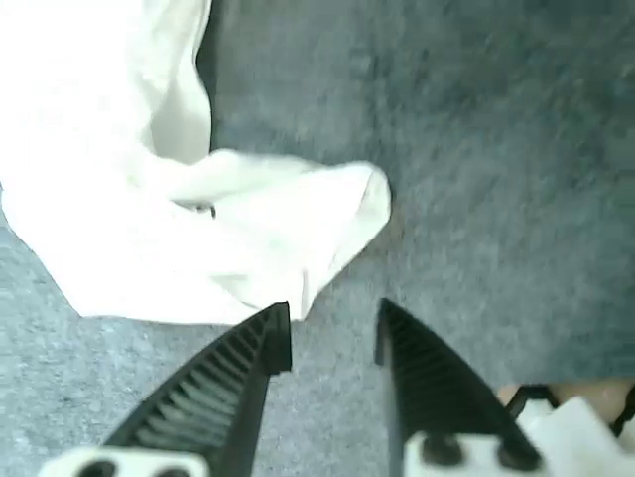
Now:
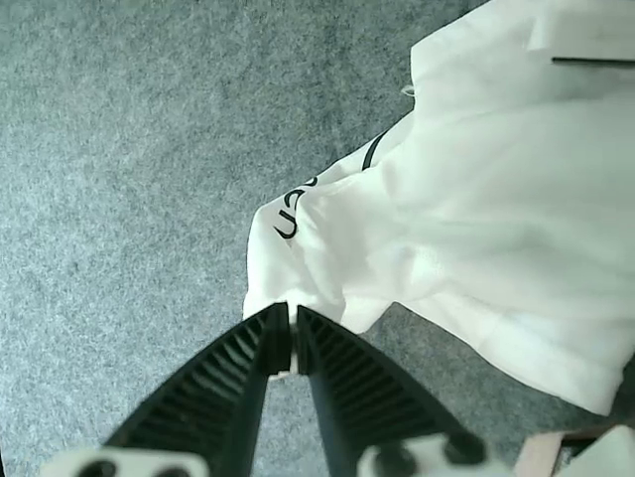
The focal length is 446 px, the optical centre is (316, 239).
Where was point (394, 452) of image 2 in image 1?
on the gripper
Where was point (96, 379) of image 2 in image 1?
[21, 295]
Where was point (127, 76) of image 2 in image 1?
out of view
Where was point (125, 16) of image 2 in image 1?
out of view
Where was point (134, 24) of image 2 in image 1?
out of view
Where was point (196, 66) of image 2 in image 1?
out of view
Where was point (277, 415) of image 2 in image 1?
hidden
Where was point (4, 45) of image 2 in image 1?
out of view
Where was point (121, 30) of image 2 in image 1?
out of view
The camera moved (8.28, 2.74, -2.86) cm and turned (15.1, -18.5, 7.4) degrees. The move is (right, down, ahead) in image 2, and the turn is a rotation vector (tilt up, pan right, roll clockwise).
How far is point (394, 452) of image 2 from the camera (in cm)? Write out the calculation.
In image 1: it moves with the camera, so can't triangulate
Depth ≈ 7.5 cm
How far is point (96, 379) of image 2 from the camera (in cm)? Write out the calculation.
In image 1: (21, 295)
Lens distortion: small
With the camera's turn undone = (21, 295) rotated by (-15.1, 18.5, -7.4) degrees = (199, 432)
Shift in x = 199 - 96 = 103 px
Pixels from centre = 199 - 316 = -117 px
Depth = (focal length · move right - pixels from centre · move ahead) / shift = (446 · 8.28 - (-117) · (-2.86)) / 103 = (3692.88 - 334.62) / 103 = 3358.26 / 103 = 32.6 cm
